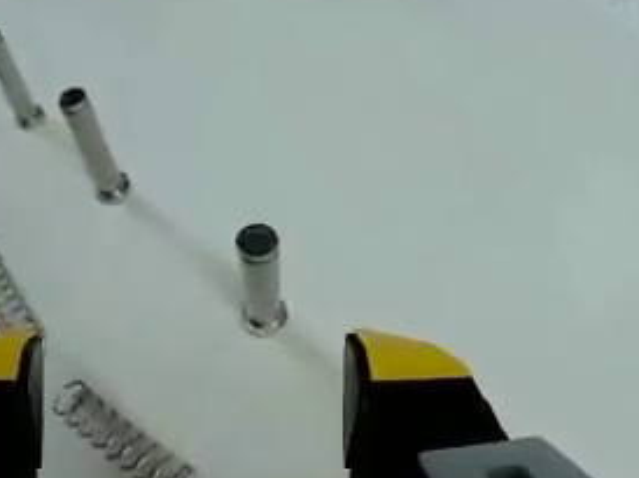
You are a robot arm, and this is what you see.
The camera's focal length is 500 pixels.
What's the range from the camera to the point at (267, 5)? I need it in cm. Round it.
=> about 29 cm
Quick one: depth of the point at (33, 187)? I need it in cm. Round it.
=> about 21 cm
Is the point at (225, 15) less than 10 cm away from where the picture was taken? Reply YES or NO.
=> NO
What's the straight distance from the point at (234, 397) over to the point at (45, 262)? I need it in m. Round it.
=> about 0.10 m
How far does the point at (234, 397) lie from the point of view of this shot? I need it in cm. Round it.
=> about 17 cm
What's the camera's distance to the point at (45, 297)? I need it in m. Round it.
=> about 0.18 m
